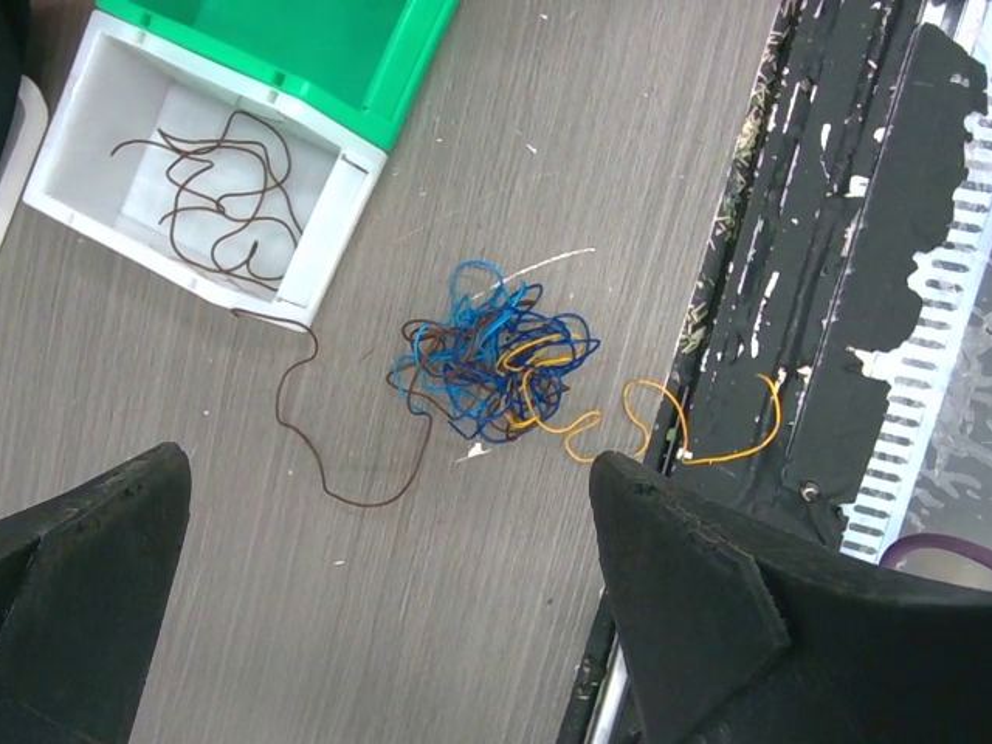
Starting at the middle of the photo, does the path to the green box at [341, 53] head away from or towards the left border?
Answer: towards
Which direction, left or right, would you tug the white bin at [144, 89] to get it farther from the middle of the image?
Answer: left
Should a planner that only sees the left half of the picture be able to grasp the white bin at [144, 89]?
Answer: yes
